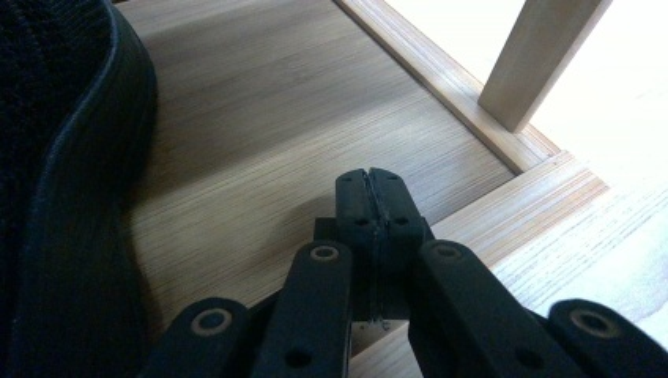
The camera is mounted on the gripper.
Prompt: Find a rack post. Give the pixel, then the depth in cm.
Response: (541,54), 10.6 centimetres

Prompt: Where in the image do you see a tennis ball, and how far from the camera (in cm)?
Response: I can't find the tennis ball in this picture.

